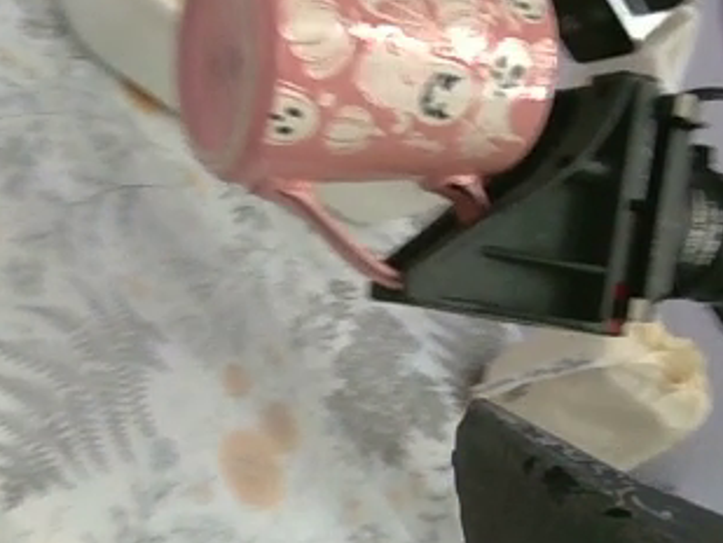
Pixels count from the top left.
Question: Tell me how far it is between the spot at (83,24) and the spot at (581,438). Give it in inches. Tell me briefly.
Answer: The distance separating the spot at (83,24) and the spot at (581,438) is roughly 17.4 in.

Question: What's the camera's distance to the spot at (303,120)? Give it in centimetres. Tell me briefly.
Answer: Along the camera's viewing axis, the spot at (303,120) is 33.8 cm out.

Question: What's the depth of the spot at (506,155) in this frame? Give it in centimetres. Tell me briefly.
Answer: The range from the camera to the spot at (506,155) is 38.9 cm.

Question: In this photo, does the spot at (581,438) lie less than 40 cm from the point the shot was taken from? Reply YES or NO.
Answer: NO.

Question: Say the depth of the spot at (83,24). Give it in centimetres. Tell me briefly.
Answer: Relative to the camera, the spot at (83,24) sits at a depth of 61.8 cm.

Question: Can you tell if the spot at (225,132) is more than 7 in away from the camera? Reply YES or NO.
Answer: YES.

